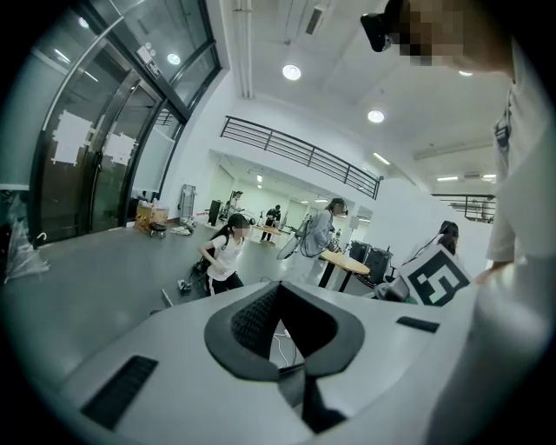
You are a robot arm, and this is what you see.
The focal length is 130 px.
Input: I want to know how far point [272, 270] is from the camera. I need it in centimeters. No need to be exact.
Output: The depth of point [272, 270] is 261 cm.
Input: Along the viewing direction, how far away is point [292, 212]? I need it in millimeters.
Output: In camera coordinates, point [292, 212] has a depth of 7609 mm.
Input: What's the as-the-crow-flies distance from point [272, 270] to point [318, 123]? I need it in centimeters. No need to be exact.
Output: The estimated distance from point [318, 123] to point [272, 270] is 530 cm.
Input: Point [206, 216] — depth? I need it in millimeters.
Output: The camera sees point [206, 216] at a depth of 5042 mm.
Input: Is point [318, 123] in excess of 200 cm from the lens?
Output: yes
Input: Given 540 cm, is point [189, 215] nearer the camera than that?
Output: yes
